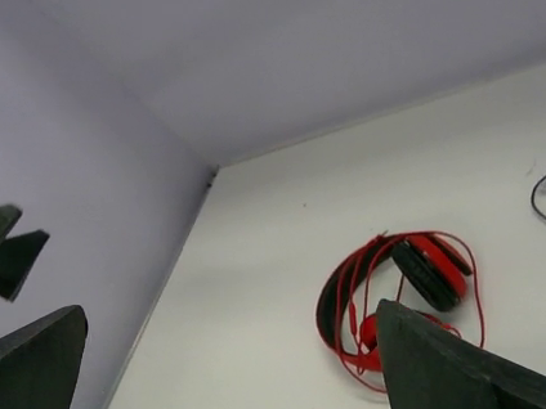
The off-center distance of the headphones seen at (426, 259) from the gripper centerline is 190 millimetres to the right.
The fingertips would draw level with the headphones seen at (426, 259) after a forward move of 244 millimetres.
